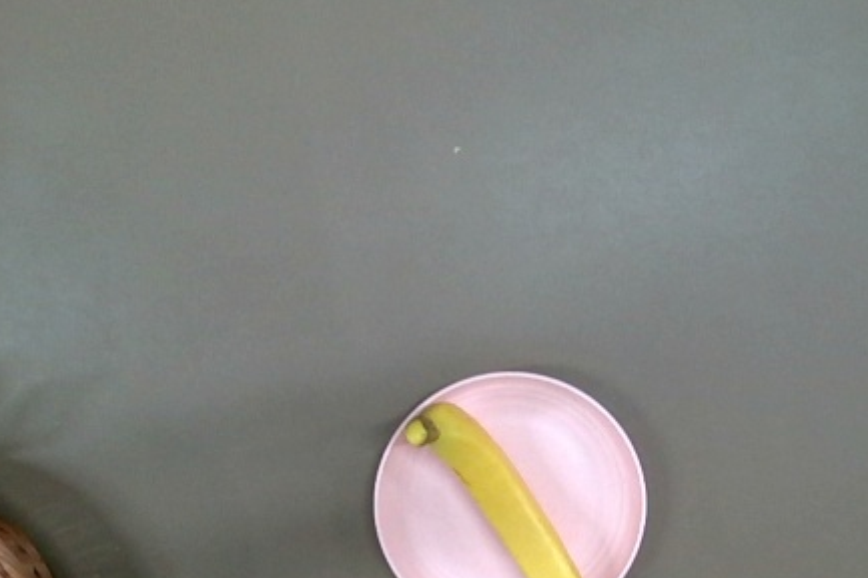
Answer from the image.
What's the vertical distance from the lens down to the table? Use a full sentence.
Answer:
The lens's height over the table is 56.1 centimetres.
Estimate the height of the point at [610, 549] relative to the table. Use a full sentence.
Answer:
The point at [610, 549] is 1.5 centimetres above the table.
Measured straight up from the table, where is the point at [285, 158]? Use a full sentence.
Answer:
Relative to the table, the height of the point at [285, 158] is 0.0 centimetres.
